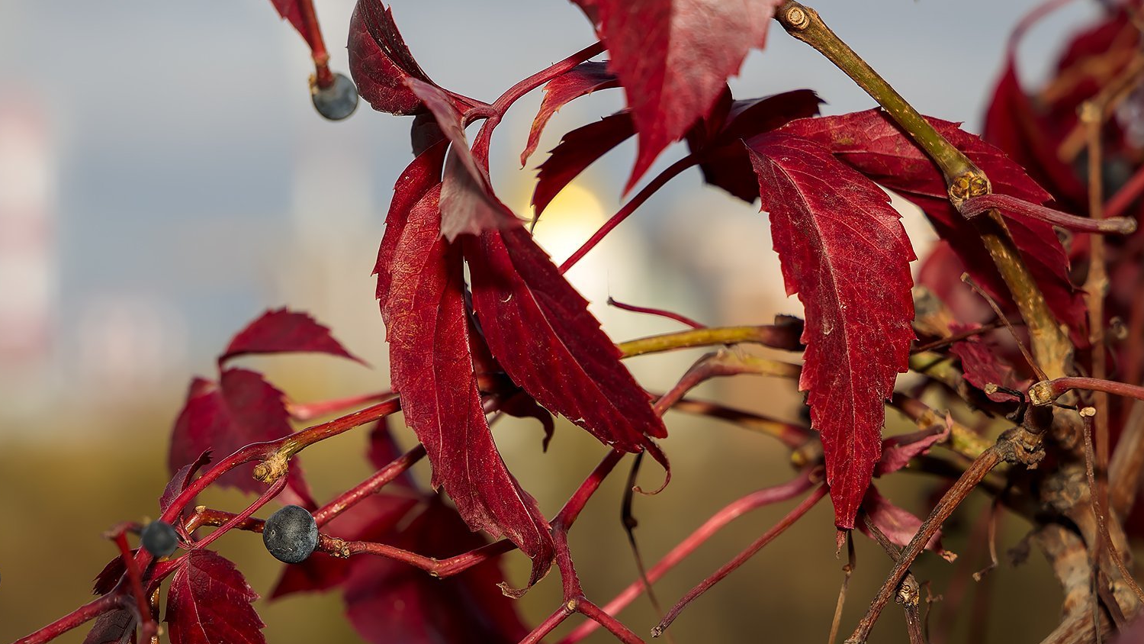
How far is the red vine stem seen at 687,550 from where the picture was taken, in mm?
Estimated at 308 mm.
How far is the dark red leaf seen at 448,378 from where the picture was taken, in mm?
Estimated at 240 mm.
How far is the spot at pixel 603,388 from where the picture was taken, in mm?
Estimated at 228 mm.
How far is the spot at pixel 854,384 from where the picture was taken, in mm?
Estimated at 233 mm.
